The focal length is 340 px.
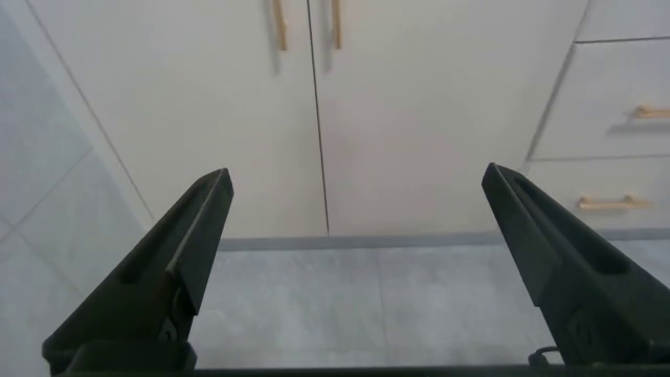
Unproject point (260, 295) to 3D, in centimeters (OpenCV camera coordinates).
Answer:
(-18.0, 24.4, 80.8)

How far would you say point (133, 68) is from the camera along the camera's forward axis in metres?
0.532

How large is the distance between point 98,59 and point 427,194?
643mm

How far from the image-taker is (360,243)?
881mm

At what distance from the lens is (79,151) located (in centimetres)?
60.0

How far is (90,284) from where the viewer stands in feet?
2.064

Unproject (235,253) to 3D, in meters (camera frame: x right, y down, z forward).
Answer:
(-0.267, 0.157, 0.897)

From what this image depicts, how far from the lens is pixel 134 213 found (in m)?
0.743

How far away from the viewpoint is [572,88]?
0.555m

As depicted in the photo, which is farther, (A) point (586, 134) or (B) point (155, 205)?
(B) point (155, 205)

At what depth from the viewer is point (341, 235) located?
795mm

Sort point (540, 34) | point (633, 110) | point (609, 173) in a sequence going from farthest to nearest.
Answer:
1. point (609, 173)
2. point (633, 110)
3. point (540, 34)

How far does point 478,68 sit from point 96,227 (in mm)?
755

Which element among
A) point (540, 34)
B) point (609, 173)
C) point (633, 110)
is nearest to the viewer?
point (540, 34)

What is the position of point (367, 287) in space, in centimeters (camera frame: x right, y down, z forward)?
(8.2, 22.3, 81.0)

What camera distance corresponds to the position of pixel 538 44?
50.6 cm

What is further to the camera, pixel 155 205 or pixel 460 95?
pixel 155 205

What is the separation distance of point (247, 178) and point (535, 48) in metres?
0.555

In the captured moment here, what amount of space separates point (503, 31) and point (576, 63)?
0.475ft

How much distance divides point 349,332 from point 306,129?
449mm

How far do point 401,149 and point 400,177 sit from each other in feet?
0.226

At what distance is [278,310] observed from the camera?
78.1cm

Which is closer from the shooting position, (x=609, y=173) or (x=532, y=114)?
(x=532, y=114)
